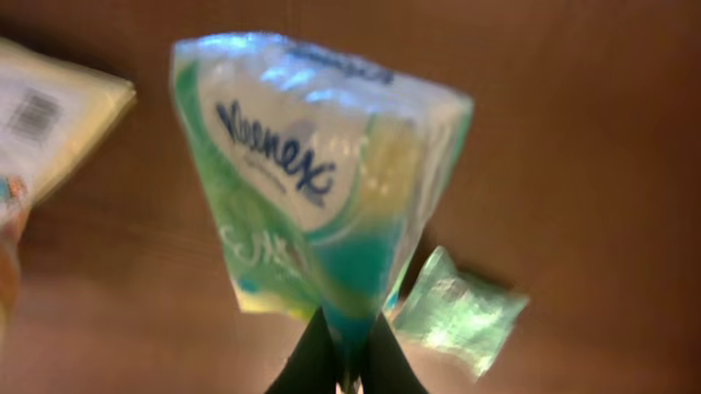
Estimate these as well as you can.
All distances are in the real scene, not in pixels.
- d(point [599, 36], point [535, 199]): 16.2 centimetres
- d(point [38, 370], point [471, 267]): 37.1 centimetres
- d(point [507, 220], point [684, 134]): 22.7 centimetres
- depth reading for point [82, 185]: 25.1 centimetres
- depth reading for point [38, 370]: 27.1 centimetres
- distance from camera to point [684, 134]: 37.8 centimetres
